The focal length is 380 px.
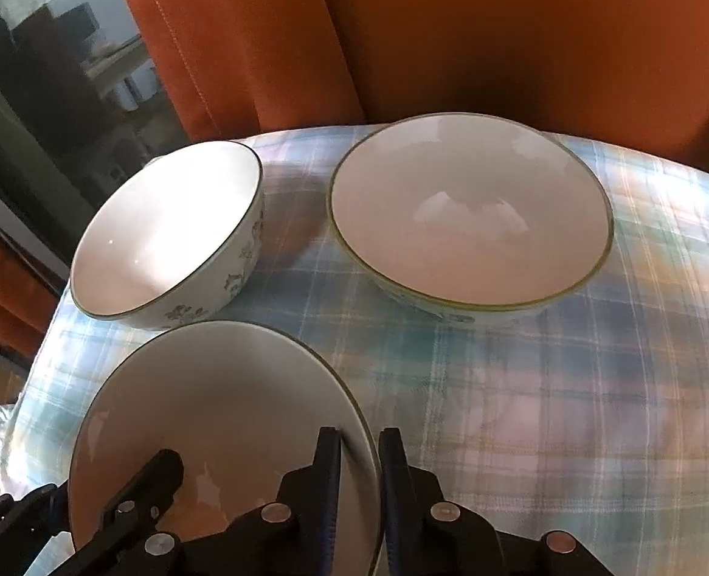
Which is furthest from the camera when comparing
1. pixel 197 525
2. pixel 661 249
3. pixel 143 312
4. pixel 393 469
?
pixel 661 249

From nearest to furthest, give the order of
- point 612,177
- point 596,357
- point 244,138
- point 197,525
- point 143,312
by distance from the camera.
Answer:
point 197,525 < point 143,312 < point 596,357 < point 612,177 < point 244,138

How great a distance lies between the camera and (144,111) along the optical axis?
1616mm

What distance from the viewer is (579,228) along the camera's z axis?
146mm

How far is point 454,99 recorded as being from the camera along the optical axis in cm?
27.2

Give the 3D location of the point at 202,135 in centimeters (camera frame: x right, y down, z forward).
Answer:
(-16.0, -16.9, 35.9)

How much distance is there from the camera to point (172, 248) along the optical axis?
0.230 m

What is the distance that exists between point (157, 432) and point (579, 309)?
0.726ft

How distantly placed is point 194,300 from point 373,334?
0.091m

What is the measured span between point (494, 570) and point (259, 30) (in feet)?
1.071

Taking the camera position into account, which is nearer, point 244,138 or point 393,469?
point 393,469

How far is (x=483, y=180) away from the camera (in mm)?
190

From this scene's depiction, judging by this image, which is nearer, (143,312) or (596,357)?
(143,312)

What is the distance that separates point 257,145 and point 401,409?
0.257 m

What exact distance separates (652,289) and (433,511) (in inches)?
8.28

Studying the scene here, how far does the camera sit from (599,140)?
10.43 inches

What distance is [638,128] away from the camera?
0.238 m

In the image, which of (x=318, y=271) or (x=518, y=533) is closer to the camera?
(x=518, y=533)

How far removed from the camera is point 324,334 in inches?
7.86

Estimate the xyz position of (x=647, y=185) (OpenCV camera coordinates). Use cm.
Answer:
(23.1, -9.3, 22.6)

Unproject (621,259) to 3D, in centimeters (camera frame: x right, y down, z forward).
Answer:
(17.0, -2.5, 19.7)

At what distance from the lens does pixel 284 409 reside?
13.4 cm

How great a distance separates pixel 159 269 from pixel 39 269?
89.4cm
